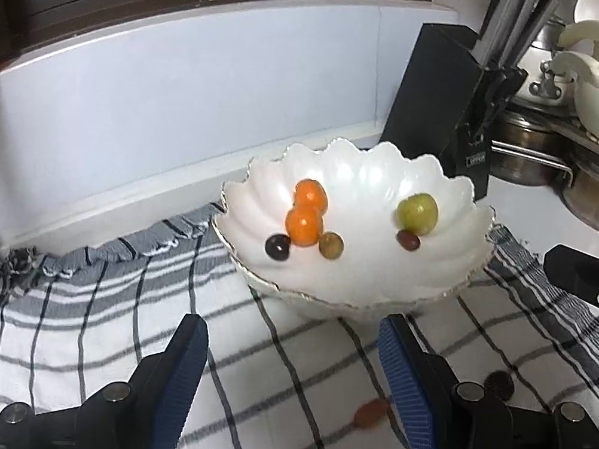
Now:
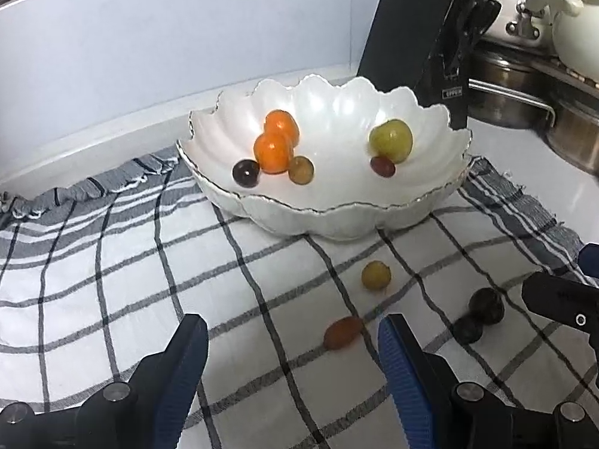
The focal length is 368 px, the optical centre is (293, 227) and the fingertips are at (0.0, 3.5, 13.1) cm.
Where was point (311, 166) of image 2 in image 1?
[341, 242]
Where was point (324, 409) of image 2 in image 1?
out of view
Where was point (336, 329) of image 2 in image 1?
[365, 411]
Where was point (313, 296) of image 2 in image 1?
[343, 376]
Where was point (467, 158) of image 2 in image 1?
[490, 242]
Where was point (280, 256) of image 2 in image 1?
[312, 334]
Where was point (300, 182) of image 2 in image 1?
[330, 257]
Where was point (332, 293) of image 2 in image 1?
[360, 373]
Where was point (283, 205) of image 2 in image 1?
[315, 284]
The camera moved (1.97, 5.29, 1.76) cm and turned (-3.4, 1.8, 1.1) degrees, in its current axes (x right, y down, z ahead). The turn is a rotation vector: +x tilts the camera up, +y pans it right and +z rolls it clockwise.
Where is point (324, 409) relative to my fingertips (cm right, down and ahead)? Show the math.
Same point in image 1: out of view, so can't triangulate
Estimated depth ≈ 20.3 cm
Right of the camera ≈ 1.9 cm
Down from the camera ≈ 11.0 cm
From the fingertips = (right, down, depth) - fingertips = (1.9, 11.0, 20.3) - (0.0, 3.5, 13.1) = (1.9, 7.5, 7.2) cm
Between the fingers? no
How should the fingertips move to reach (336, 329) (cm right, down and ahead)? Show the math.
Same point in image 1: (365, 411)
Lens distortion: too large to triangulate
Estimated depth ≈ 23.5 cm
Right of the camera ≈ 2.9 cm
Down from the camera ≈ 6.7 cm
From the fingertips = (right, down, depth) - fingertips = (2.9, 6.7, 23.5) - (0.0, 3.5, 13.1) = (2.9, 3.2, 10.4) cm
Between the fingers? no
